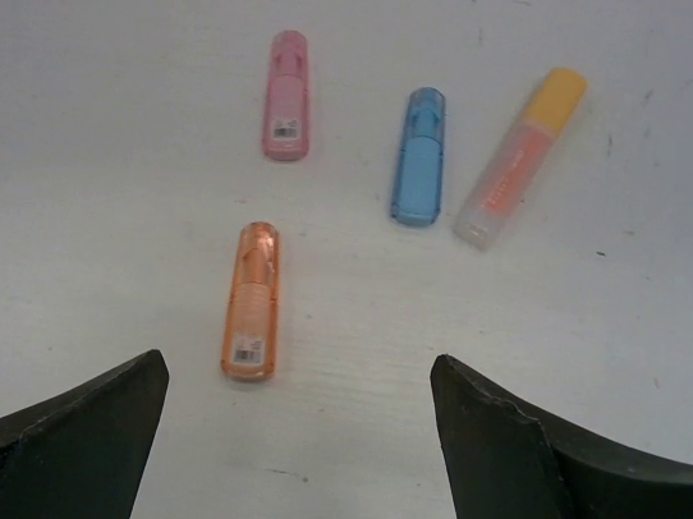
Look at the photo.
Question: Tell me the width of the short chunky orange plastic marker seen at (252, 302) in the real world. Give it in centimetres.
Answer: Approximately 2.6 centimetres

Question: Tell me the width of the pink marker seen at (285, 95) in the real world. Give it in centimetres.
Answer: Approximately 2.5 centimetres

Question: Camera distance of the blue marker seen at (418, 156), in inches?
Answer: Approximately 10.9 inches

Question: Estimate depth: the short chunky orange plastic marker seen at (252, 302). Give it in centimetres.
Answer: Approximately 25.9 centimetres

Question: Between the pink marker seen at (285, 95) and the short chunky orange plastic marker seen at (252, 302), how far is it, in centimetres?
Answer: Approximately 12.6 centimetres

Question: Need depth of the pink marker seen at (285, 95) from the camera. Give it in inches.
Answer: Approximately 11.4 inches

